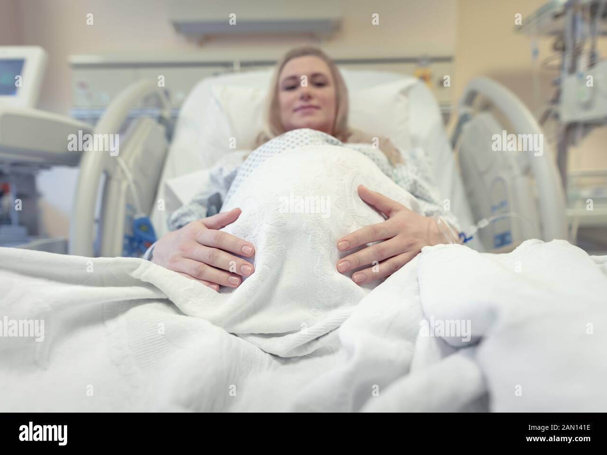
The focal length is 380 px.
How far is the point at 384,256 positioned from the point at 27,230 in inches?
57.6

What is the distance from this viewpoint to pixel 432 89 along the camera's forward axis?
1841 millimetres

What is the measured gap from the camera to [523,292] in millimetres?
379

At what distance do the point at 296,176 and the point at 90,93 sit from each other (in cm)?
168

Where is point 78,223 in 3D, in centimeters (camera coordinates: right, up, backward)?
(-57, 1, -96)

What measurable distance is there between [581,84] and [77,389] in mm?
1825

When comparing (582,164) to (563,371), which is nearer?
(563,371)

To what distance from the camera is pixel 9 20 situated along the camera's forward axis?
6.73 feet

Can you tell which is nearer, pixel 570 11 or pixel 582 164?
pixel 570 11

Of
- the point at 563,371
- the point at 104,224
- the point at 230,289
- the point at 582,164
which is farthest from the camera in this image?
the point at 582,164

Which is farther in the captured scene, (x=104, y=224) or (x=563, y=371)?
(x=104, y=224)

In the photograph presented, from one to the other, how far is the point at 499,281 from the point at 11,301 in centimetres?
60

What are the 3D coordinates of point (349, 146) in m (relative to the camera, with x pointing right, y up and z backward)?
(0.12, 0.22, -1.02)

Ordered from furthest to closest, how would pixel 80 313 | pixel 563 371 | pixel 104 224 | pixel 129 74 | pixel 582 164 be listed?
1. pixel 582 164
2. pixel 129 74
3. pixel 104 224
4. pixel 80 313
5. pixel 563 371

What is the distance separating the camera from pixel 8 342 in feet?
1.53

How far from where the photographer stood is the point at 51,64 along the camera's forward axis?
6.88 ft

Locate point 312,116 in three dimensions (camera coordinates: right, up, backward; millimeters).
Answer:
(26, 336, -1144)

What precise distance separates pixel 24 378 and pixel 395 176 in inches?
33.3

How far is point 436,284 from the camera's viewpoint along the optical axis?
1.52 feet

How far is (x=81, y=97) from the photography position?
6.18 feet

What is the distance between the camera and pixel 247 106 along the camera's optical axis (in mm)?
1461

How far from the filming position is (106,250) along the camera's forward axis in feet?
3.49

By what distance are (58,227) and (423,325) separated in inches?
101
